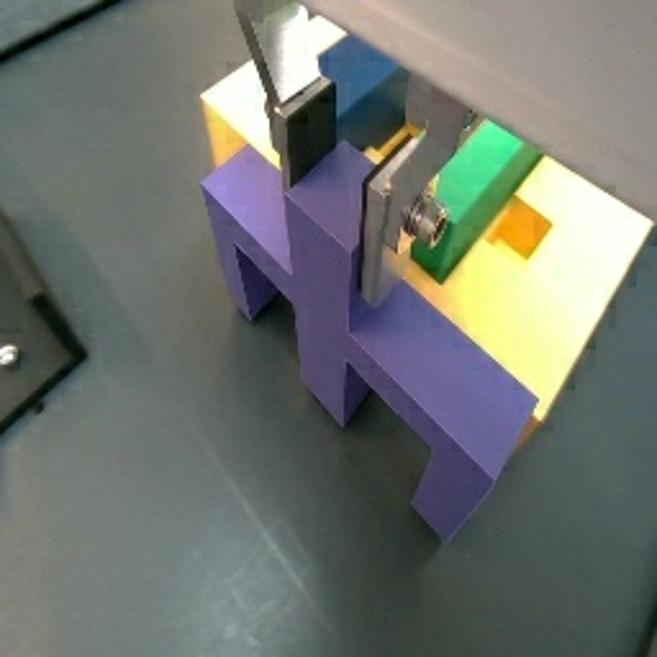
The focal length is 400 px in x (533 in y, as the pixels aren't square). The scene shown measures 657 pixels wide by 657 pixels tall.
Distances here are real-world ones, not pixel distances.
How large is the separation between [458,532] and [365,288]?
0.11 meters

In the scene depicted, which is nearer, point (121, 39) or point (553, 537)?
point (553, 537)

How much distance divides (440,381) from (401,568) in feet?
0.26

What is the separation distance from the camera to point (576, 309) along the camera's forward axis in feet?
0.59

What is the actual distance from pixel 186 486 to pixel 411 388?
0.408 feet

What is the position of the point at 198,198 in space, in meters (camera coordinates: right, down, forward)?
(-0.088, -0.070, 0.286)

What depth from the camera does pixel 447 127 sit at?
0.10 m

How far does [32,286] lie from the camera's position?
0.636 feet

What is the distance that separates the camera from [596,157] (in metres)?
0.06

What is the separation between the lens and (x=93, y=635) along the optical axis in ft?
0.58

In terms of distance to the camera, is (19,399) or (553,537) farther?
(19,399)

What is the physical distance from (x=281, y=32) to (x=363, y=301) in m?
0.07

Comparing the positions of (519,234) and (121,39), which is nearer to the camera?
(519,234)

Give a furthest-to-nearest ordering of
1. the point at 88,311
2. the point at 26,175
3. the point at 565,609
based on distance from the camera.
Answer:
the point at 26,175, the point at 88,311, the point at 565,609

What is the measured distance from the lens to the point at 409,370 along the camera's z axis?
0.15 metres

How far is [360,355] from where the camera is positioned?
0.527 feet

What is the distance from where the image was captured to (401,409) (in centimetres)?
15.7

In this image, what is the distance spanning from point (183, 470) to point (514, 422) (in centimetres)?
15.7

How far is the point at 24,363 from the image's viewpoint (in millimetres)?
228

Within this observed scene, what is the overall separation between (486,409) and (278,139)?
0.335 feet

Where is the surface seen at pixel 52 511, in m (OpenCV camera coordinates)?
(-0.134, 0.069, 0.198)

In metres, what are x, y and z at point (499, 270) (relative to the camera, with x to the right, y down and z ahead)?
(0.084, -0.020, 0.189)

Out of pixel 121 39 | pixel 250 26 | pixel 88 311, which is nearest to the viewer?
pixel 250 26
